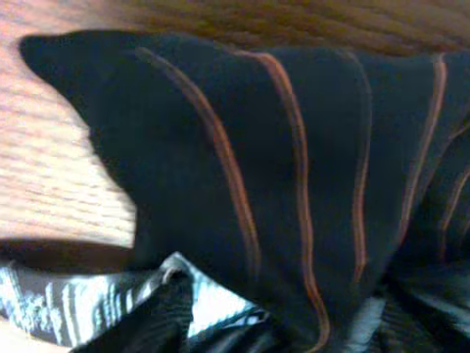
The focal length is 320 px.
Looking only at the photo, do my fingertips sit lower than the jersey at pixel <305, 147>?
Yes.
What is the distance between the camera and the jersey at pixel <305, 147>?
Around 2.7in.
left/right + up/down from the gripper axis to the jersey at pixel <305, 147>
0.3in to the right and 1.9in up, then it's aligned.
